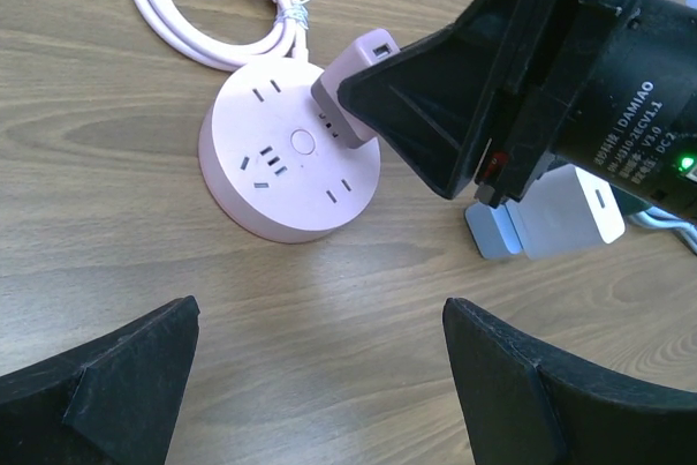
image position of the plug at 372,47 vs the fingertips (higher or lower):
higher
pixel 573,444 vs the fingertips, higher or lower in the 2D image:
lower
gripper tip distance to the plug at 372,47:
0.125 metres
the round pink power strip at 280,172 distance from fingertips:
0.106 metres
